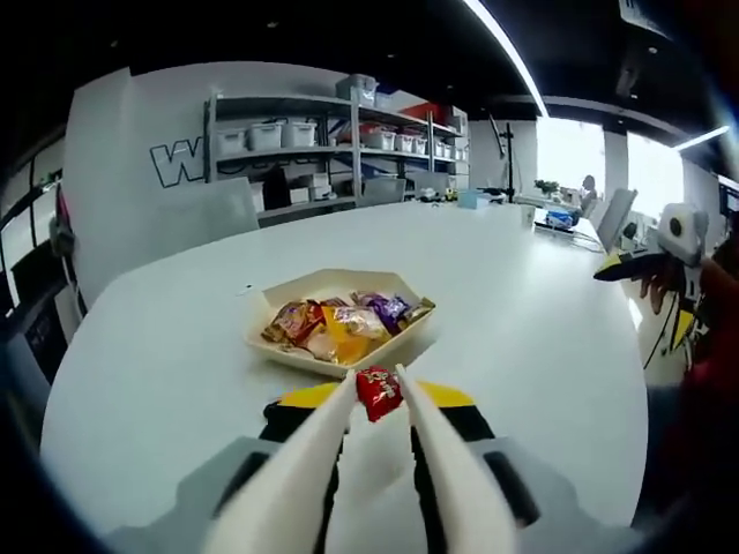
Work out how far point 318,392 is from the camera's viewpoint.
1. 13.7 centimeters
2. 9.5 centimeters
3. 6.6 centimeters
2
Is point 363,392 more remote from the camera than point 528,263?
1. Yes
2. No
2
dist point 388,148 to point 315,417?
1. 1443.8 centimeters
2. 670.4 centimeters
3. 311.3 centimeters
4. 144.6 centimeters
3
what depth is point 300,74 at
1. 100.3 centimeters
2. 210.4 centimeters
2
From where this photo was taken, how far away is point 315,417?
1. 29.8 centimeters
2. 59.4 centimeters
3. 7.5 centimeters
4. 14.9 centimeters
3
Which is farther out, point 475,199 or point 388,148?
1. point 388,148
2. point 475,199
1
